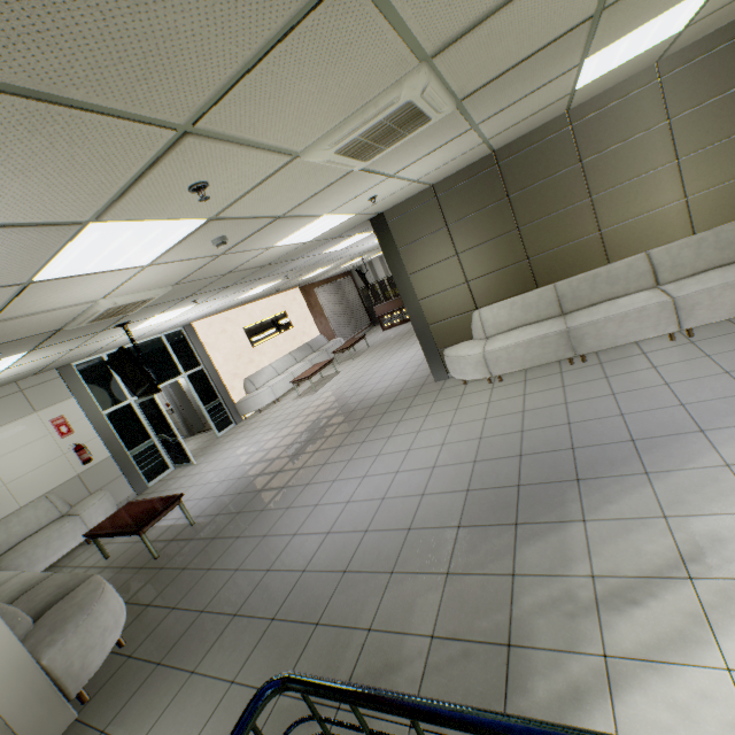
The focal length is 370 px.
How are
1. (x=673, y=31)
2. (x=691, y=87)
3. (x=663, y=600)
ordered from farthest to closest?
1. (x=691, y=87)
2. (x=673, y=31)
3. (x=663, y=600)

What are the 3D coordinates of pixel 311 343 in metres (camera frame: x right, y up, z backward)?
(-2.29, 0.97, -15.11)

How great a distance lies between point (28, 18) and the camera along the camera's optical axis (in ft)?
3.29

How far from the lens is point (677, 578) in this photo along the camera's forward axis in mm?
2162

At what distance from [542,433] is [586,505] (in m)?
1.25

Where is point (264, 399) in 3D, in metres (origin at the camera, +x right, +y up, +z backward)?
(-3.18, -0.98, -11.37)

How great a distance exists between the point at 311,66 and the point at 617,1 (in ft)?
7.56

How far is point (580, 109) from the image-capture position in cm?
496

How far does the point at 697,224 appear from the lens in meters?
4.93

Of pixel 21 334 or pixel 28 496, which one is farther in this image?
pixel 28 496

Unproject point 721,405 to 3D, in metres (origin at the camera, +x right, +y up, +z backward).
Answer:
(3.22, -0.35, -3.34)

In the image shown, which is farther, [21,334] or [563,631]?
[21,334]

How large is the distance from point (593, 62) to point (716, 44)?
2297 millimetres

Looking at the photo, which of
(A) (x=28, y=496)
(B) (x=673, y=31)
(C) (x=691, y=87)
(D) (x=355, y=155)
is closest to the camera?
(D) (x=355, y=155)

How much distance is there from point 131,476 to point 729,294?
11.1 meters

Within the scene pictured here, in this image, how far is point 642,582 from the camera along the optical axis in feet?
7.27

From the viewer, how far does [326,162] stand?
2863 mm

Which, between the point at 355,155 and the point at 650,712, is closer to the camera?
the point at 650,712

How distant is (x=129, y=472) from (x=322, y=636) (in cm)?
763

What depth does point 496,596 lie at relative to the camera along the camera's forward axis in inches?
99.3

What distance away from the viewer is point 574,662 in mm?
1986

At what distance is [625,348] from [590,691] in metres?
4.61

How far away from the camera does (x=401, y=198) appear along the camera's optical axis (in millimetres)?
5941
